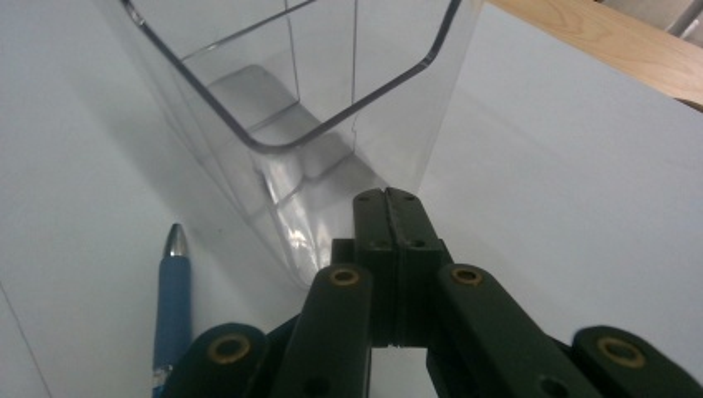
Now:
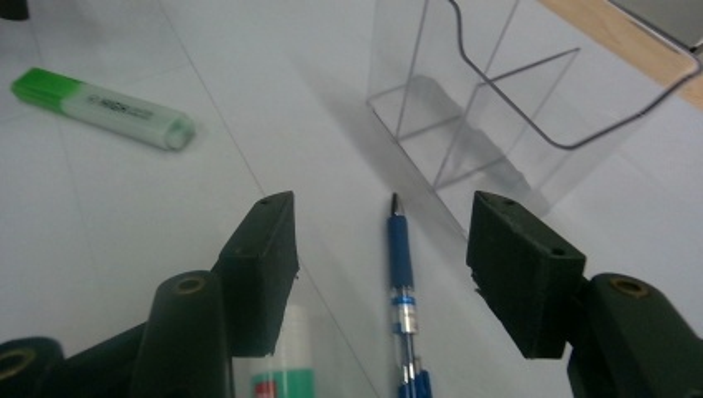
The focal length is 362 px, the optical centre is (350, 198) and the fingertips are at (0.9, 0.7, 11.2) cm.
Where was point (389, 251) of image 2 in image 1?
[159, 314]
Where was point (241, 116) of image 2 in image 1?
out of view
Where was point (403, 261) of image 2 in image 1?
[169, 325]
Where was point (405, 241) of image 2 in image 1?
[181, 292]
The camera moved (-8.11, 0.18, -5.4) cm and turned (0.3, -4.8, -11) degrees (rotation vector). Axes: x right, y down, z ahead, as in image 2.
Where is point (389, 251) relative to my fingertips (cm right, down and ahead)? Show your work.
In image 1: (159, 314)
Lens distortion: small
With the camera's turn undone = (159, 314) rotated by (-0.3, 4.8, 11) degrees = (178, 277)
Parallax in x = 178 - 389 = -211 px
Pixels from centre = 178 - 350 = -172 px
Depth = (focal length * move right - pixels from centre * move ahead) / parallax = (362 * (-8.11) - (-172) * (-5.4)) / (-211) = (-2935.82 - 928.8) / (-211) = -3864.62 / (-211) = 18.3 cm
Right of the camera = (x - centre x) * depth / focal length = (389 - 350) * 18.3 / 362 = 2.0 cm
Down from the camera = (y - centre y) * depth / focal length = (251 - 198) * 18.3 / 362 = 2.7 cm
Offset = (right, down, depth) - fingertips = (2.0, 2.7, 18.3) - (0.9, 0.7, 11.2) = (1.1, 2.0, 7.1) cm
Between the fingers? no
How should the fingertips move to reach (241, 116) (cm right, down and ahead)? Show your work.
In image 1: out of view, so can't triangulate
Estimated depth: about 23.8 cm
Right of the camera = (x - centre x) * depth / focal length = (241 - 350) * 23.8 / 362 = -7.2 cm
Down from the camera = (y - centre y) * depth / focal length = (116 - 198) * 23.8 / 362 = -5.4 cm
Offset = (right, down, depth) - fingertips = (-7.2, -5.4, 23.8) - (0.9, 0.7, 11.2) = (-8.1, -6.1, 12.6) cm
Between the fingers? no
